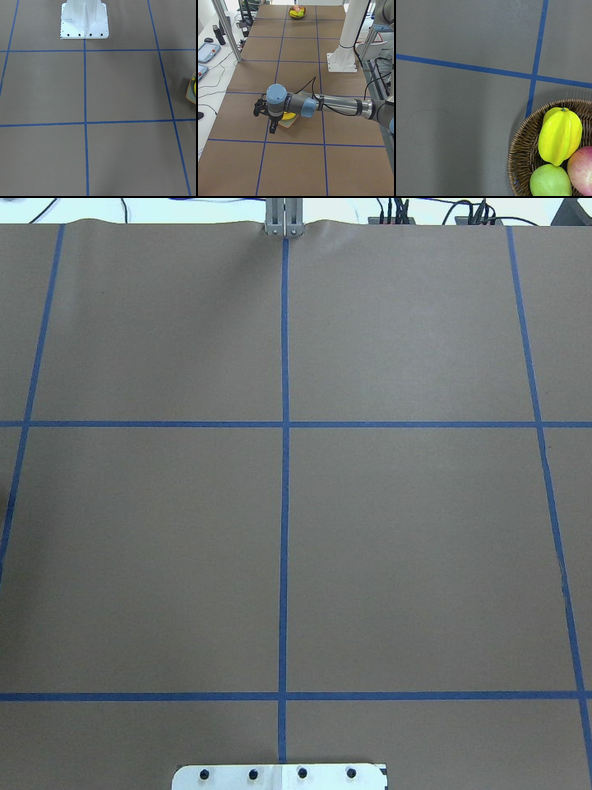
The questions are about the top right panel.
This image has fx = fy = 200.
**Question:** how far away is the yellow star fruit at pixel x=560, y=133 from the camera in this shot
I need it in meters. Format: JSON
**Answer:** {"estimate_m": 0.311}

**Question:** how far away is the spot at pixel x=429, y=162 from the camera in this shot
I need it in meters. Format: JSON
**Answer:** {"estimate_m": 0.397}

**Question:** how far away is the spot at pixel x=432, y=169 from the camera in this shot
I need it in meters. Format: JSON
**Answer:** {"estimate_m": 0.396}

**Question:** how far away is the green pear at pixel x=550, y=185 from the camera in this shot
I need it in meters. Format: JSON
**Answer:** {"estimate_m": 0.324}

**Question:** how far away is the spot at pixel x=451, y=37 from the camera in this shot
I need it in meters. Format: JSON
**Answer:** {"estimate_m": 0.393}

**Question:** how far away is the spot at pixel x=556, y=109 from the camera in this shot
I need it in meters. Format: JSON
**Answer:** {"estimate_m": 0.328}

